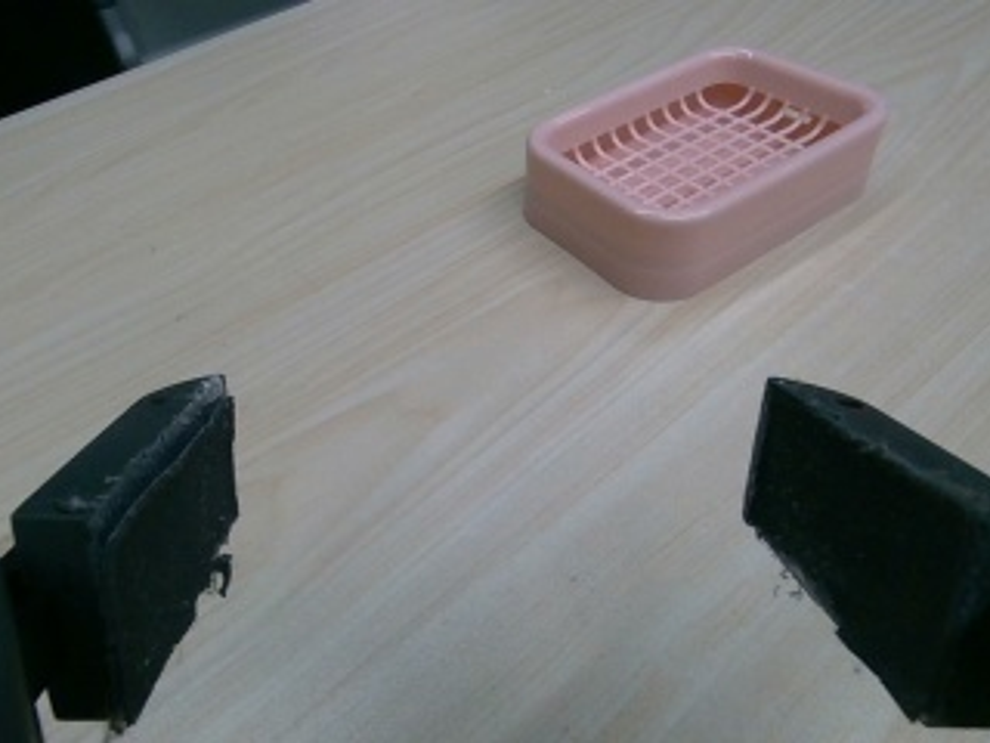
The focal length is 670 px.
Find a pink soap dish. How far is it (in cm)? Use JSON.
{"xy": [694, 165], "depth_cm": 26.9}
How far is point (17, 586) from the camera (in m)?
0.06
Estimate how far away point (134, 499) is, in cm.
6.9
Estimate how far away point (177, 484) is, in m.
0.08
